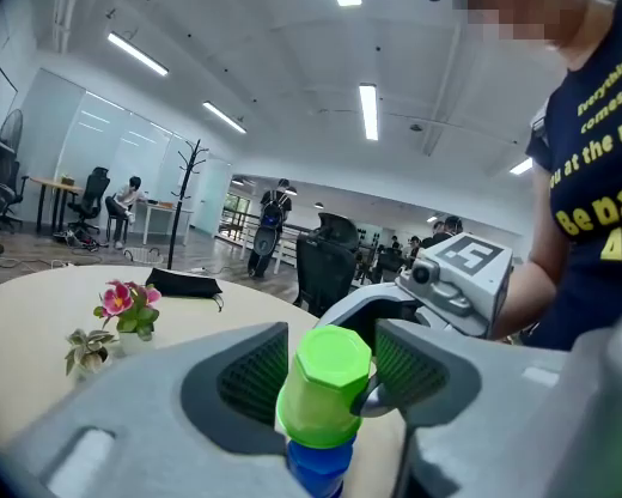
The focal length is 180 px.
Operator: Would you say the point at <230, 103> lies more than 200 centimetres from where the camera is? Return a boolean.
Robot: True
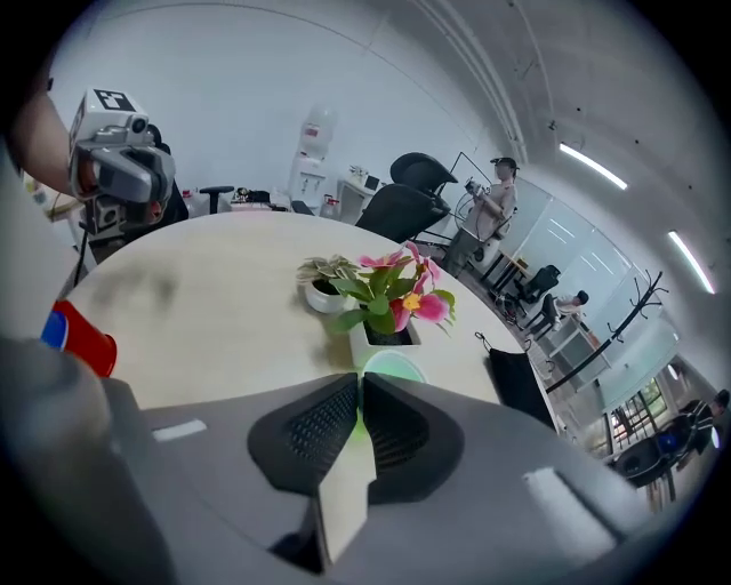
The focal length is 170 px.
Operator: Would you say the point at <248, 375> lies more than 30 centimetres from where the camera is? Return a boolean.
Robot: False
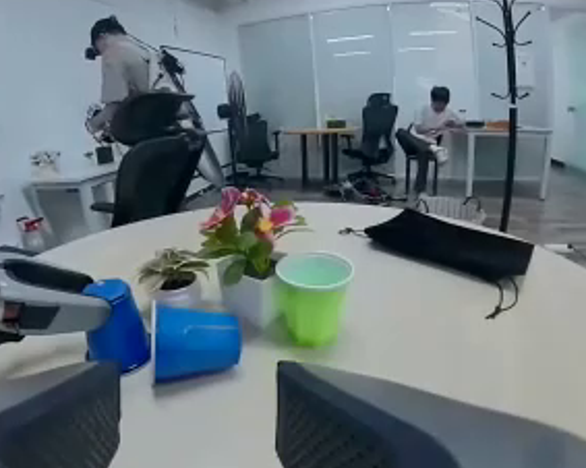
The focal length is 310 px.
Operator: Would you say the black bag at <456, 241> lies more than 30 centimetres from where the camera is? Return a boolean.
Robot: True
